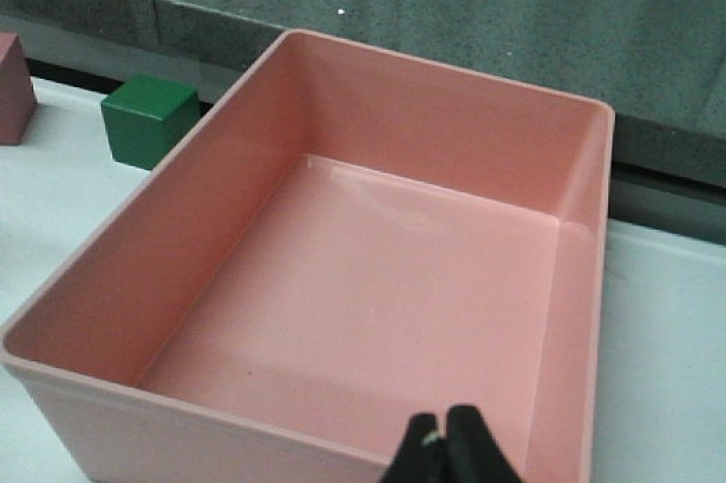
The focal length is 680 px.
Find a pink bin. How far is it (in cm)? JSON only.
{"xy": [365, 249], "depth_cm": 48.2}
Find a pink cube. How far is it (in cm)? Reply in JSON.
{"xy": [22, 90], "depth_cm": 51.9}
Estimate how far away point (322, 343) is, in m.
0.416
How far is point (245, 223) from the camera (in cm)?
47.5
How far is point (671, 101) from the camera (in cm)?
51.4
